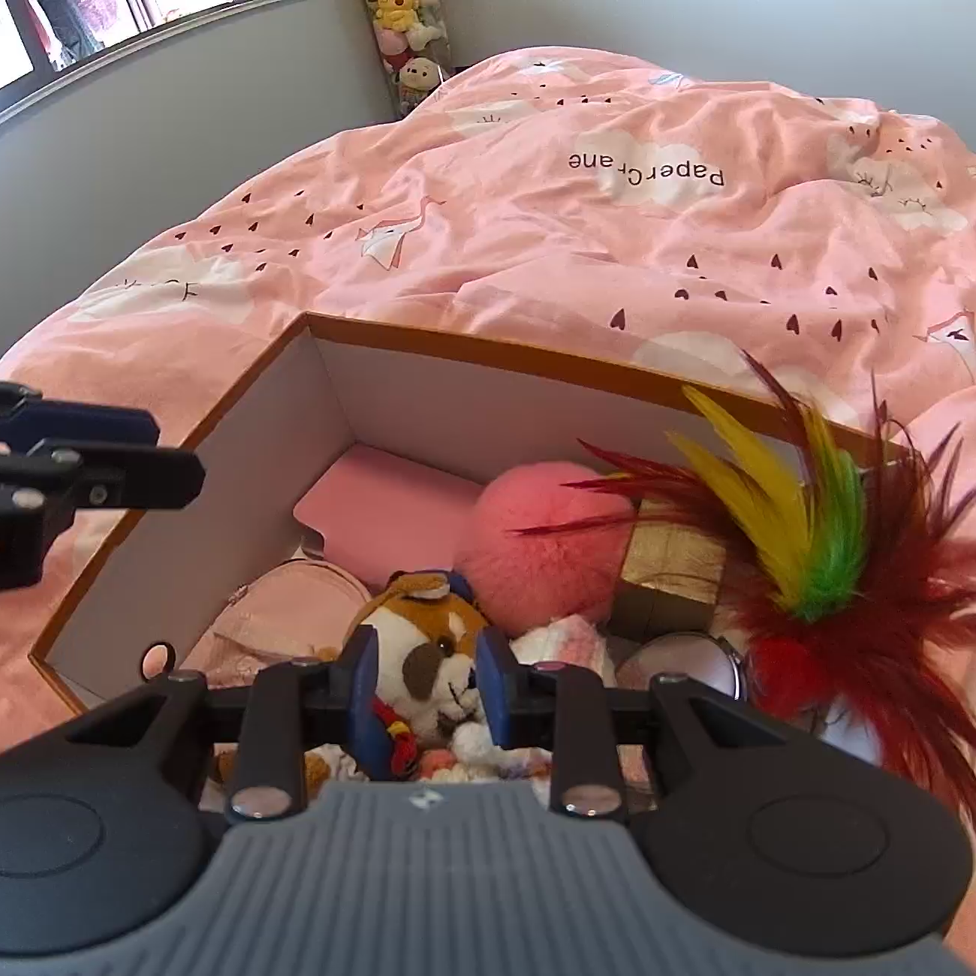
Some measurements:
- To stretch a string straight from the camera to one object, which needs the shorter string, the pink pouch or the feather toy?
A. the pink pouch
B. the feather toy
- B
- If the pink pouch shifted slightly right in the frame, would the horizontal distance between the pink pouch and the pink fluffy ball shrink?
A. yes
B. no
- A
- Should the camera swing left or right to carry the gold box at (671,564) away from the centre of the view?
A. left
B. right
- A
- To bring the camera into contact with one of the feather toy or the pink pouch, which needs less travel?
A. the pink pouch
B. the feather toy
- B
- Which side of the pink fluffy ball needs a block so the pink pouch can't slide sideways into it, right or left, from the camera's view?
A. right
B. left
- B
- If the feather toy were knocked directly away from the plush dog, would it slide toward the left or right edge of the picture?
A. left
B. right
- B
